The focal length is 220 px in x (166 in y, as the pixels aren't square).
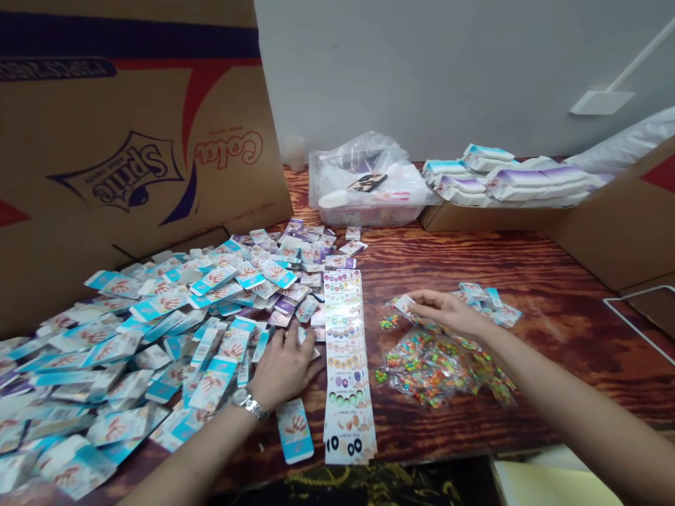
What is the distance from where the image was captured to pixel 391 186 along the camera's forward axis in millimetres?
633

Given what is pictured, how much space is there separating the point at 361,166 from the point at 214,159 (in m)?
0.463

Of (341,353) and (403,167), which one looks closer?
(341,353)

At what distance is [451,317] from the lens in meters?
0.329

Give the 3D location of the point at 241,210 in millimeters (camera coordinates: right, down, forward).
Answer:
(-242, -143, 553)

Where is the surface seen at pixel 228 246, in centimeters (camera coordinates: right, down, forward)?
(-25.6, -2.0, 51.2)

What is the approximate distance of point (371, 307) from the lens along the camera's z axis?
1.604 feet

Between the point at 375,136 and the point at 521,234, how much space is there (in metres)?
0.643

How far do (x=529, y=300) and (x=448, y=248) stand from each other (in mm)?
244

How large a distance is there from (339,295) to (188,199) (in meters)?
0.403

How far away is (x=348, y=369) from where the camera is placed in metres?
0.357

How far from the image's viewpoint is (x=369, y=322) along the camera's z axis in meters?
0.463

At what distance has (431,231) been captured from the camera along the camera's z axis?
27.59 inches

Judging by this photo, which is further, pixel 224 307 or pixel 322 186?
pixel 322 186

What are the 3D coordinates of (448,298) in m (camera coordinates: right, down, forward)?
(0.175, 0.094, 0.350)

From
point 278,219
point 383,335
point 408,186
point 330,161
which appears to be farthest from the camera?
point 330,161

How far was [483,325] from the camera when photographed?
311 millimetres

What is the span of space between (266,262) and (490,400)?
1.660ft

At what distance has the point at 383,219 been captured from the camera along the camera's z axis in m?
0.667

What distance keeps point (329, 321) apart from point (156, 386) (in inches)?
11.13

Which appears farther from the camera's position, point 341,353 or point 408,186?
point 408,186

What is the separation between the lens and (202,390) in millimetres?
311

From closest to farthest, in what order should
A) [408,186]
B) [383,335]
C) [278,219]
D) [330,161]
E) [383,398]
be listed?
[383,398]
[383,335]
[408,186]
[278,219]
[330,161]
